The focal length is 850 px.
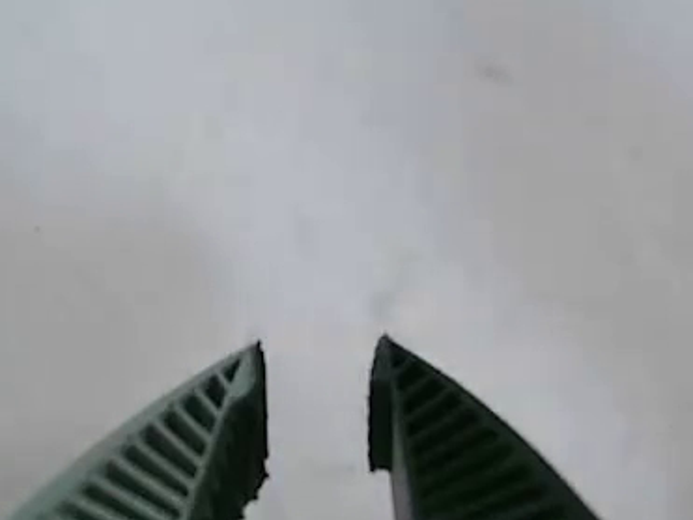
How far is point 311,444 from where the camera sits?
0.184 meters

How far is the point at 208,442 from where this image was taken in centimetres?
10.4

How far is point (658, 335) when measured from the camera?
0.648 ft

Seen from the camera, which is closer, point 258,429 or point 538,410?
point 258,429

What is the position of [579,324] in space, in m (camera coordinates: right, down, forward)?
(0.052, 0.014, 0.195)

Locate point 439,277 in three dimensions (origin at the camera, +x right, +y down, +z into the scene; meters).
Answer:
(0.021, 0.004, 0.191)

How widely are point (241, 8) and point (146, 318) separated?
73 millimetres

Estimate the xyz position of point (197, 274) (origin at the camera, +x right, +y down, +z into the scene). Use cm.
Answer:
(-3.2, 0.3, 18.3)

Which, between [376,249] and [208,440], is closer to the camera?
[208,440]

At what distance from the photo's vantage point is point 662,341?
19.7cm

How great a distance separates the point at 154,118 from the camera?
185 mm

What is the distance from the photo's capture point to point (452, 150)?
0.636 ft

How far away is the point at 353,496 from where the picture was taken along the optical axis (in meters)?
0.184

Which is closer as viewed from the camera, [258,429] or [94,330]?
[258,429]

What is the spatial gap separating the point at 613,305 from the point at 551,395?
25mm

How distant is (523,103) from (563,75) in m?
0.012

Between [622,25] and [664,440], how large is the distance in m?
0.095

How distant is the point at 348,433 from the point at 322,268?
35 millimetres

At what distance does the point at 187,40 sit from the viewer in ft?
0.614

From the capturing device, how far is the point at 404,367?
0.390 feet

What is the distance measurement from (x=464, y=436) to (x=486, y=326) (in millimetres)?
89
